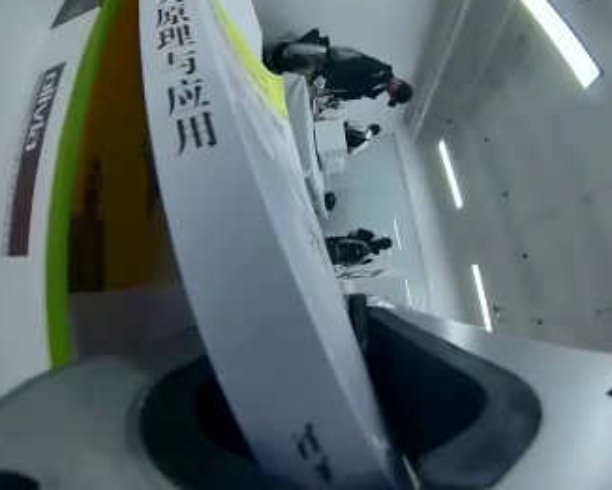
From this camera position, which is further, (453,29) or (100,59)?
(453,29)

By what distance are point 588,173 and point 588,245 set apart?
82.5 centimetres

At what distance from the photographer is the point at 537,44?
85.67 inches

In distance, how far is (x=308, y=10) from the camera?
2763 mm

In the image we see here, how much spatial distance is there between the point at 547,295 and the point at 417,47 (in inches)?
165.13

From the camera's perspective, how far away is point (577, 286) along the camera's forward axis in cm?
267.2

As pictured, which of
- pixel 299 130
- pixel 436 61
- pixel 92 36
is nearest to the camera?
pixel 92 36

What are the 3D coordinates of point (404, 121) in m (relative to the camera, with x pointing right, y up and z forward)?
(2.086, 2.563, 5.335)

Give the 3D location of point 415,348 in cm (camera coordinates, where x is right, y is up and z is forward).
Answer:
(3.3, -3.3, 8.5)

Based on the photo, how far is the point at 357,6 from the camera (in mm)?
2724

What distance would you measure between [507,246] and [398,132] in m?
3.14

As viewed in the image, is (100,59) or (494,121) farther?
(494,121)

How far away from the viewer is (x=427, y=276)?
478.4cm

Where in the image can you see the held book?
(186, 72)

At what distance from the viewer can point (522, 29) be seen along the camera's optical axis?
7.535 feet

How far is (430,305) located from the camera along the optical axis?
15.350 ft

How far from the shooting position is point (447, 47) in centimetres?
290.8

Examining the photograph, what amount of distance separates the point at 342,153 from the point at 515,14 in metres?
3.24
